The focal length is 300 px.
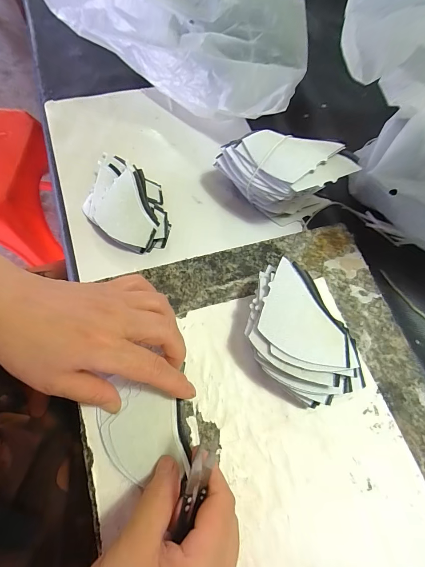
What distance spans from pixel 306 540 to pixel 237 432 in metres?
0.088

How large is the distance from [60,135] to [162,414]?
0.380 metres

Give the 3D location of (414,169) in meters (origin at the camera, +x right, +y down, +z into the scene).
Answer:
(0.184, -0.103, 0.285)

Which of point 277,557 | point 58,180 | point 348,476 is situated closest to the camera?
point 277,557

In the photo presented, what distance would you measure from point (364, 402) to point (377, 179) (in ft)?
0.659

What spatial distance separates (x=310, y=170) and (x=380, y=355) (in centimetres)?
18.5

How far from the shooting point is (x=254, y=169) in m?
0.309

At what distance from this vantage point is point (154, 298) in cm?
23.8

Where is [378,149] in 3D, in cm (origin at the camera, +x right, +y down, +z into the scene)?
(15.7, -12.7, 29.5)

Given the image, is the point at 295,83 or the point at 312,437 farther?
the point at 295,83

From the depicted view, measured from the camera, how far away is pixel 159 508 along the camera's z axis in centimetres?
18.3

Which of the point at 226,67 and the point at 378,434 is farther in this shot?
the point at 226,67

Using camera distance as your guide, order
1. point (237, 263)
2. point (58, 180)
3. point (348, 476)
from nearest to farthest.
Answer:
point (348, 476)
point (237, 263)
point (58, 180)

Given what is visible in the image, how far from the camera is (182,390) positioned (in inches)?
8.83

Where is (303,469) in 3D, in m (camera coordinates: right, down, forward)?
(0.073, 0.149, 0.239)

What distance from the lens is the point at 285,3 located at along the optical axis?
1.226 ft

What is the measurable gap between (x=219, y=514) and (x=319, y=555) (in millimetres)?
105

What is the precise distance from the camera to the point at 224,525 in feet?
0.565

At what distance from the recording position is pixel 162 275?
300 millimetres

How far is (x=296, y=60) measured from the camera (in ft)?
1.202

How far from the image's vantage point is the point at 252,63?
0.357m

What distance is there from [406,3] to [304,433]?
0.372 meters

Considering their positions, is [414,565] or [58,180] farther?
[58,180]
